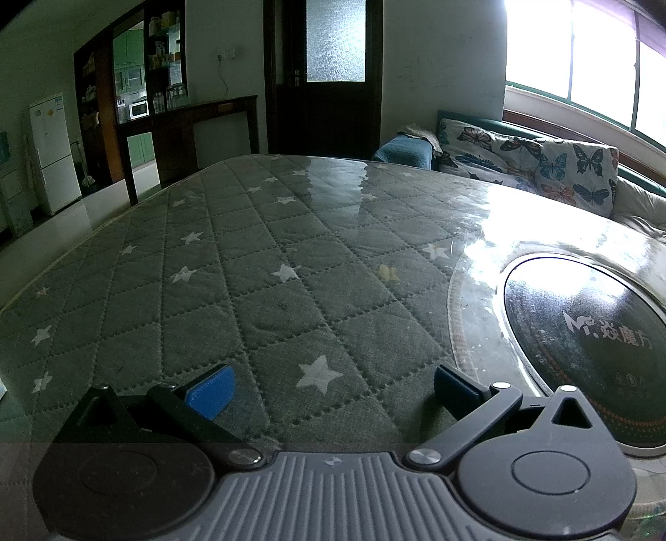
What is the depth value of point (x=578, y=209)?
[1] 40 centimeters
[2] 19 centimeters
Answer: 1
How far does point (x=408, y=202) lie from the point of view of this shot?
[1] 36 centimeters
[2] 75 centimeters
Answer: 1
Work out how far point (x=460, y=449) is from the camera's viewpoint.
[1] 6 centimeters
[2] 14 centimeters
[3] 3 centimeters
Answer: 1
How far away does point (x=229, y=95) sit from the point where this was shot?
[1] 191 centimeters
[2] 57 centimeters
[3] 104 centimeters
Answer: 1
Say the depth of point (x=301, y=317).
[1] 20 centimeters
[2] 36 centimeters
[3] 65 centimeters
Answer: 1
